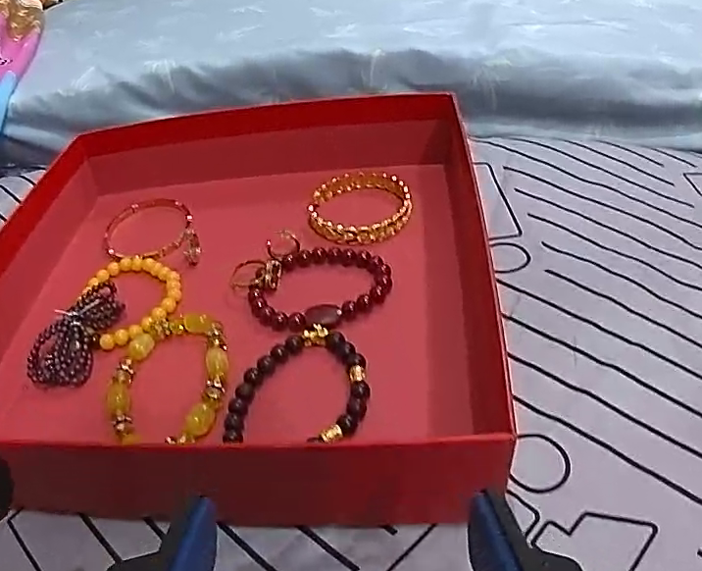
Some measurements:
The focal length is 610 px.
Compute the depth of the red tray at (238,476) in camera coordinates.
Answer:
Maybe 17.2cm.
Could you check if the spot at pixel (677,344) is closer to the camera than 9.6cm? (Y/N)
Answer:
N
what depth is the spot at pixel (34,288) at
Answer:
It's roughly 30.7cm from the lens.
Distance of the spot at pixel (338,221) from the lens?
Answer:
Somewhere near 32.9cm.
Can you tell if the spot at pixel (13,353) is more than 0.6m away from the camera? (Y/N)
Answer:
N
